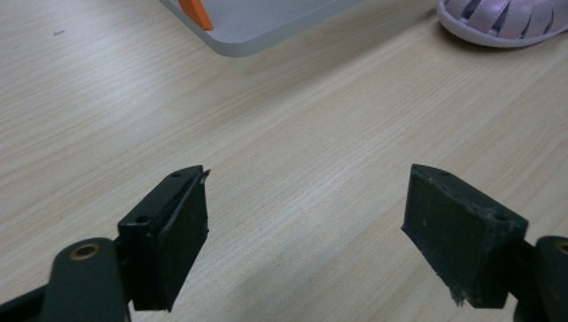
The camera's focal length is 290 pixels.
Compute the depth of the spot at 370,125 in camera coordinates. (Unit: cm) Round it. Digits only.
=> 18
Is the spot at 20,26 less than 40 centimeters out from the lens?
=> yes
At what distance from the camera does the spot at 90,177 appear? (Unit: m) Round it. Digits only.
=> 0.16
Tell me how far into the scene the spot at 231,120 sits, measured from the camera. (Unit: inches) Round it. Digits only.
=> 7
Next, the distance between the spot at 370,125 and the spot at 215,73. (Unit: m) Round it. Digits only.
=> 0.11
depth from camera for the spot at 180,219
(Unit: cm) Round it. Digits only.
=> 8
